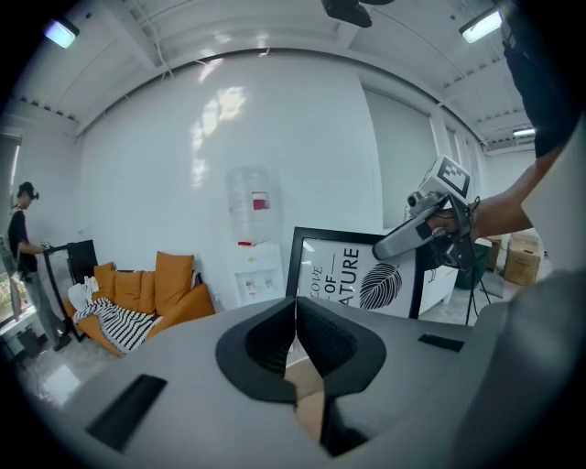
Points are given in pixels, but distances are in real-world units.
So how far is the spot at pixel (x=290, y=209) from the spot at pixel (x=352, y=207)? Answer: about 0.530 meters
So how far is the spot at pixel (x=337, y=207) from the spot at pixel (x=284, y=105)? Answer: about 0.986 meters
So how far is the spot at pixel (x=206, y=286) from the spot at pixel (x=171, y=208)? Answer: about 0.726 meters
From this vantage point, how far off is the spot at pixel (x=171, y=208)? Answer: about 0.925 meters
Depth estimate for the spot at pixel (x=206, y=286), please. Answer: about 1.035 meters
Camera-to-spot at pixel (x=284, y=105) range? Answer: about 0.929 meters
Camera distance of the spot at pixel (x=290, y=209)? Answer: about 1.060 meters
Quick one: depth of the spot at pixel (x=337, y=207)? Answer: about 1.109 meters
